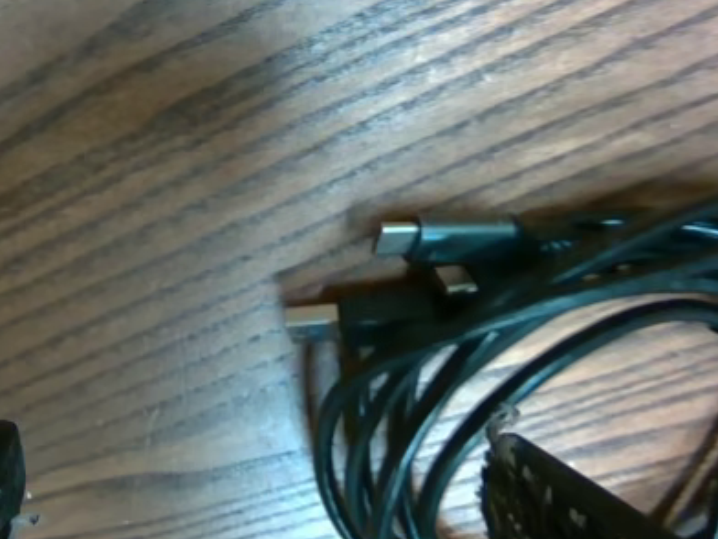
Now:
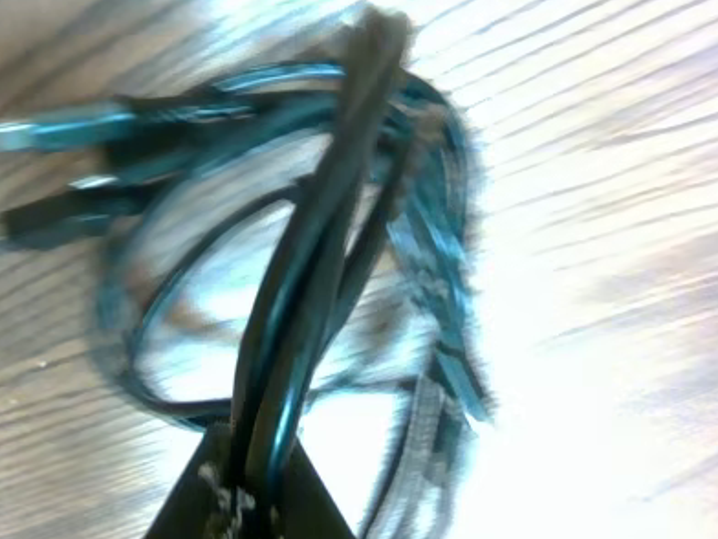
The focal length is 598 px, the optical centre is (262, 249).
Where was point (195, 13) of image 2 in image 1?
[287, 23]
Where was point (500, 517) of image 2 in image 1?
out of view
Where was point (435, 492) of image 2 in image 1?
out of view
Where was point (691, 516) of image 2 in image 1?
out of view
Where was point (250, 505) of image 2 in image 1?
on the gripper
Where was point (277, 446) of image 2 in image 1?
on the gripper
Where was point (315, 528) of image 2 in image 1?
on the gripper
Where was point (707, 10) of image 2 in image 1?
out of view
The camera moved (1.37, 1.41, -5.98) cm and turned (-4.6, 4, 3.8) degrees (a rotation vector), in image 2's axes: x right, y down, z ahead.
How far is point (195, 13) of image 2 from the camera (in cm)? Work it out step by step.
Match in image 1: (287, 23)
Lens distortion: small
Without the rotation = (287, 23) rotated by (4.6, -4, -3.8) degrees = (228, -34)
Disparity in y = -34 - 13 = -47 px
Pixels from centre = -34 - 249 = -283 px
Depth = (focal length * move down - pixels from centre * move ahead) / disparity = (598 * 1.41 - (-283) * (-5.98)) / (-47) = (843.18 - 1692.34) / (-47) = -849.16 / (-47) = 18.1 cm
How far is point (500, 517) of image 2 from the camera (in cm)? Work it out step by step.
Match in image 1: out of view, so can't triangulate
Depth: about 28.0 cm
